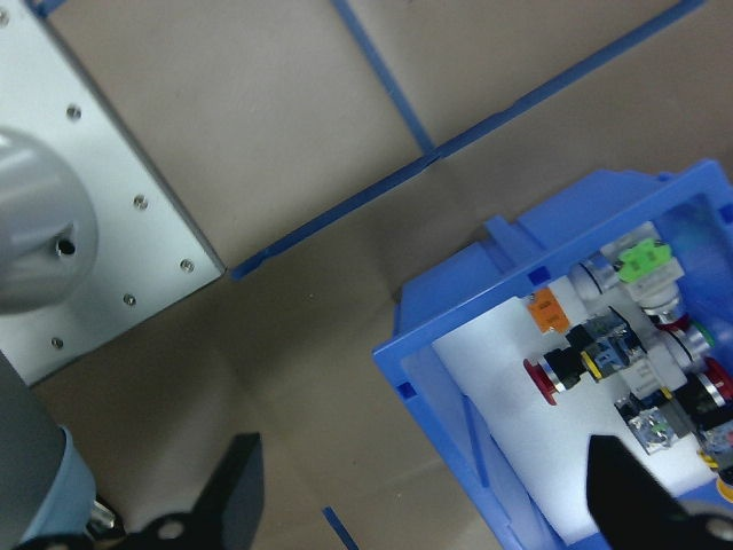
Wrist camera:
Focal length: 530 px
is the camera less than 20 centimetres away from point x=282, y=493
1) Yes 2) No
2) No

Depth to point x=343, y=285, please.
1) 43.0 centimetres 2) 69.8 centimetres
1) 43.0 centimetres

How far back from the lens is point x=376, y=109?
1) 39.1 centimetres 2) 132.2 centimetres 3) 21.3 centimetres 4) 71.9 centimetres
1) 39.1 centimetres

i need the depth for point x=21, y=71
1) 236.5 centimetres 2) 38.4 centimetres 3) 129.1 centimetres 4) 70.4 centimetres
2) 38.4 centimetres

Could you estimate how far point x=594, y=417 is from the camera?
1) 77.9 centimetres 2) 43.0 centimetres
2) 43.0 centimetres

